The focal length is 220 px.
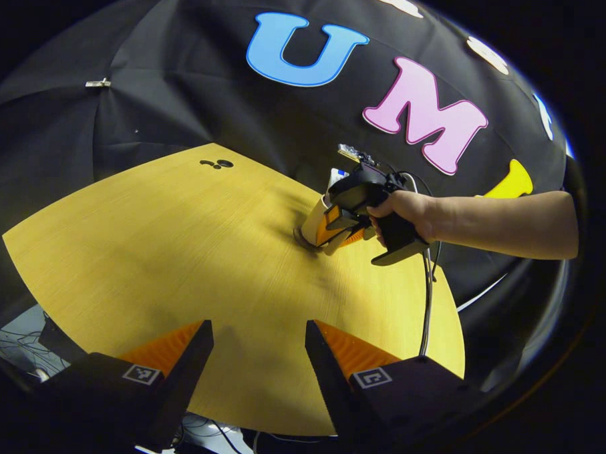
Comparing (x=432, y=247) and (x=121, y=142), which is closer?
(x=121, y=142)

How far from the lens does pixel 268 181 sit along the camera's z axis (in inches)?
25.42

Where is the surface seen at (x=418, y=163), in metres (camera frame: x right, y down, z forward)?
(0.375, -0.224, 0.583)

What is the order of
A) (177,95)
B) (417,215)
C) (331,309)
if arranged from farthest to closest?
(177,95)
(331,309)
(417,215)

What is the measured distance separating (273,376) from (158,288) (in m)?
0.20

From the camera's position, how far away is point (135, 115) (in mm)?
438

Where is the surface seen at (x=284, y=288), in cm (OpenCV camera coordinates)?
(-2.8, 11.3, 33.2)

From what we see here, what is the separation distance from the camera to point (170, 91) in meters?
0.46

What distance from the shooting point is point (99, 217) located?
0.754 feet

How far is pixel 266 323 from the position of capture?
0.858ft

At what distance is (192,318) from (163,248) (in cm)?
13.1

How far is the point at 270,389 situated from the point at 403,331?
1.085ft

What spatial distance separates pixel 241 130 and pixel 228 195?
1.043 feet

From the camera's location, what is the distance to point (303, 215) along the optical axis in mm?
576

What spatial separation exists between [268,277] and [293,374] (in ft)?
0.59

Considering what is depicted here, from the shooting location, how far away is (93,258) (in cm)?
18.1

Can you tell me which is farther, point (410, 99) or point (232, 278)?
point (410, 99)

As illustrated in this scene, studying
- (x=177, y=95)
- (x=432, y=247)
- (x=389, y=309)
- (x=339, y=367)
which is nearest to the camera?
(x=339, y=367)

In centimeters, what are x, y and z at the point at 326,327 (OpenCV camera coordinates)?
(2.1, 8.6, 14.6)

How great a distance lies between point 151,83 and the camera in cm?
40.4

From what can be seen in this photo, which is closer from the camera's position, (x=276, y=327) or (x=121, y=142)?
(x=276, y=327)

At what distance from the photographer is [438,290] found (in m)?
0.62

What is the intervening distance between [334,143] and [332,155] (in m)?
0.05
